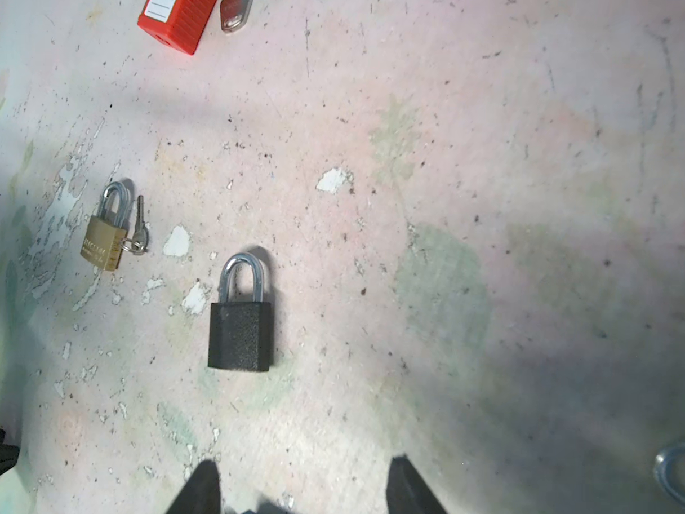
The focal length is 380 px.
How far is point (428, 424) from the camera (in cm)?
13.1
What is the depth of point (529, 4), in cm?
13.3
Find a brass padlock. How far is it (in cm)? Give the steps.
Position in the image: (105, 232)
Endpoints: (96, 266), (120, 183)
Apparent size = √((120 - 96)² + (266 - 183)²) = 86 px
Real size ≈ 5.3 cm
Distance = focal length · real size / apparent size = 380 · 5.3 / 86 = 23.4 cm
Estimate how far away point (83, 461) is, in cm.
24.0
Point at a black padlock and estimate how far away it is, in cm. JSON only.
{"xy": [240, 321], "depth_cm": 16.7}
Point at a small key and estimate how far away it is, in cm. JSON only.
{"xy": [237, 1], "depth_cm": 21.7}
